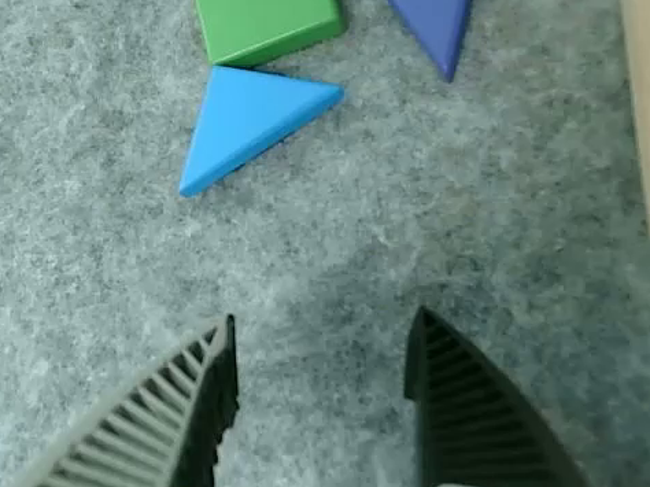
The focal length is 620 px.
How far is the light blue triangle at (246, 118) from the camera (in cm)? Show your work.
Actual span ≈ 2.4 cm
Endpoints: (213, 67), (267, 150)
Span in the image = √((267 − 213)² + (150 − 67)²) = 99 px
Depth = focal length × actual span / span in the image = 620 × 2.4 / 99 = 15.0 cm
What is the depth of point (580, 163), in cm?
13.7
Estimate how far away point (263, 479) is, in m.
0.141
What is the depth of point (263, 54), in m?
0.154
